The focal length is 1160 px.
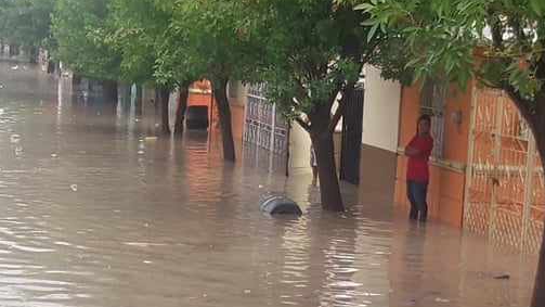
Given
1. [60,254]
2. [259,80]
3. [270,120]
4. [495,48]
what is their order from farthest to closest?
1. [270,120]
2. [259,80]
3. [60,254]
4. [495,48]

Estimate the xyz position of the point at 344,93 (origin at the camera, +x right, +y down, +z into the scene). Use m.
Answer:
(1.05, -0.88, 16.99)

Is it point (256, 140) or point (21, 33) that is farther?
point (21, 33)

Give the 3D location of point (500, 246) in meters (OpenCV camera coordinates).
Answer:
(2.98, 1.22, 15.02)

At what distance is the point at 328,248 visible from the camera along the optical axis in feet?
47.2

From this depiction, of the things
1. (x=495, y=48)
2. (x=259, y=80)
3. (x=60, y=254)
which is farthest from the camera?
(x=259, y=80)

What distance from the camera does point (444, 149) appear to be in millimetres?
17409

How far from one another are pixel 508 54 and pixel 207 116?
28.1 m

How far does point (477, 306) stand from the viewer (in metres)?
11.2

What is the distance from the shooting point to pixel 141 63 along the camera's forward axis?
2557cm

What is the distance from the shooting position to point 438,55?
799 cm

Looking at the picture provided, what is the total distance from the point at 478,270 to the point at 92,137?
18990mm

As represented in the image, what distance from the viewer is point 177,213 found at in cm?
1700

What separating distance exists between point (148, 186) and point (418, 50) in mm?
11450

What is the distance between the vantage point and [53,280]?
11.6 metres

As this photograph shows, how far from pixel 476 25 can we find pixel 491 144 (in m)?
8.64

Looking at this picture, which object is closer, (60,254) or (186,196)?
(60,254)

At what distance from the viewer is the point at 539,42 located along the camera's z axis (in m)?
8.45

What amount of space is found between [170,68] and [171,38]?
2.51ft

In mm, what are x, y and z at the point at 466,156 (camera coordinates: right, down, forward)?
(2784, 45, 16489)

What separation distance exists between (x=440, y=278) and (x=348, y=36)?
4841mm

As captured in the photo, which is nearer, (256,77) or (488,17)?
(488,17)

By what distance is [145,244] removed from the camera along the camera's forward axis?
45.9 ft
